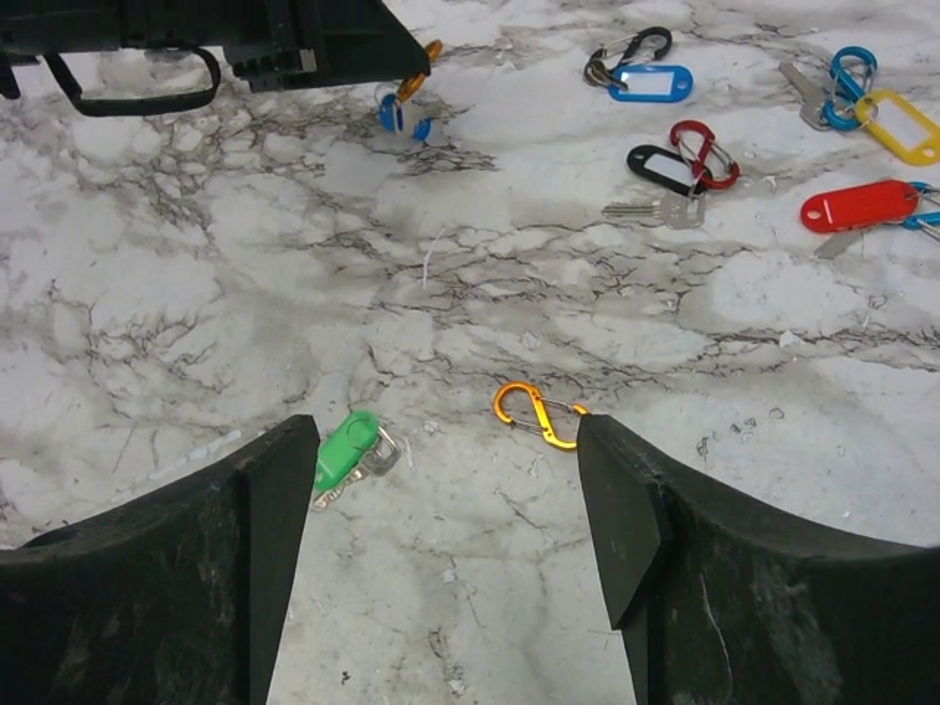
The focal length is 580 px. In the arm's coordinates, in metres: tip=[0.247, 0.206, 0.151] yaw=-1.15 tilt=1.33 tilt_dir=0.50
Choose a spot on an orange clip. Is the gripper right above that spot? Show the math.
Orange clip: pixel (539, 403)
Where the gripper would land: (537, 514)
Error right in the image ≈ 0.005 m
Error up in the image ≈ 0.053 m
Image right, in the arm's axes = (cos(yaw), sin(yaw)) = (cos(-1.15), sin(-1.15)) = (0.408, -0.913)
Image up, in the arm's axes = (-sin(yaw), cos(yaw)) = (0.913, 0.408)
Move = error right × image right + error up × image up = 0.005 × (0.408, -0.913) + 0.053 × (0.913, 0.408) = (0.050, 0.017) m
Goal = tip + move = (0.247, 0.206) + (0.050, 0.017) = (0.297, 0.223) m
Distance to move = √(0.050² + 0.017²) = 0.053 m
Lined up (within 0.02 m)? 0.053 ≥ 0.02, so no
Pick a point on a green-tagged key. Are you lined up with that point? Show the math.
Green-tagged key: pixel (347, 458)
Where the gripper would land: (537, 514)
Error right in the image ≈ -0.097 m
Error up in the image ≈ 0.033 m
Image right, in the arm's axes = (cos(yaw), sin(yaw)) = (cos(-1.15), sin(-1.15)) = (0.408, -0.913)
Image up, in the arm's axes = (-sin(yaw), cos(yaw)) = (0.913, 0.408)
Move = error right × image right + error up × image up = -0.097 × (0.408, -0.913) + 0.033 × (0.913, 0.408) = (-0.009, 0.102) m
Goal = tip + move = (0.247, 0.206) + (-0.009, 0.102) = (0.238, 0.308) m
Distance to move = √((-0.009)² + 0.102²) = 0.102 m
Lined up (within 0.02 m)? 0.102 ≥ 0.02, so no
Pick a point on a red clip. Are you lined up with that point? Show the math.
Red clip: pixel (691, 125)
Where the gripper would land: (537, 514)
Error right in the image ≈ 0.100 m
Error up in the image ≈ 0.205 m
Image right, in the arm's axes = (cos(yaw), sin(yaw)) = (cos(-1.15), sin(-1.15)) = (0.408, -0.913)
Image up, in the arm's axes = (-sin(yaw), cos(yaw)) = (0.913, 0.408)
Move = error right × image right + error up × image up = 0.100 × (0.408, -0.913) + 0.205 × (0.913, 0.408) = (0.228, -0.008) m
Goal = tip + move = (0.247, 0.206) + (0.228, -0.008) = (0.475, 0.198) m
Distance to move = √(0.228² + (-0.008)²) = 0.228 m
Lined up (within 0.02 m)? 0.228 ≥ 0.02, so no
